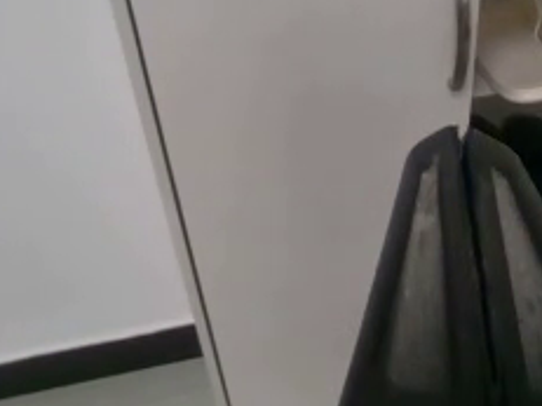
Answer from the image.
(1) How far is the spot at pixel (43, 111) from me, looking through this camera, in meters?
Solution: 0.903
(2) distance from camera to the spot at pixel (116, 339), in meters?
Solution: 1.173
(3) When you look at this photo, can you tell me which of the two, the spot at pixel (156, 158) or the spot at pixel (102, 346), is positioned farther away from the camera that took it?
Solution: spot at pixel (102, 346)
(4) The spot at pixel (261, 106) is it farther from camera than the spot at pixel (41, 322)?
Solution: No
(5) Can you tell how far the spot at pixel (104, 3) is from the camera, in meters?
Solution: 0.825
